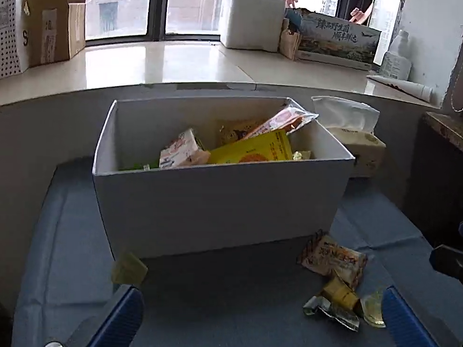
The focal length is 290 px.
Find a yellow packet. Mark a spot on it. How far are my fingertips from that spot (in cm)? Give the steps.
Where the fingertips would meet: at (264, 278), depth: about 13.1 cm
Yellow packet: at (265, 147), depth: about 34.7 cm
Ahead = object depth - fingertip depth = 34.7 - 13.1 = 21.6 cm
Right of the fingertips: about 0.1 cm
Down from the fingertips: about -10.2 cm
Total distance = sqrt(ahead^2 + right^2 + down^2) = sqrt(21.6^2 + 0.1^2 + (-10.2)^2) = 23.9 cm
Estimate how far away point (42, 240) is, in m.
0.298
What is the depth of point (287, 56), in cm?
76.4
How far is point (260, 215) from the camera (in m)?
0.332
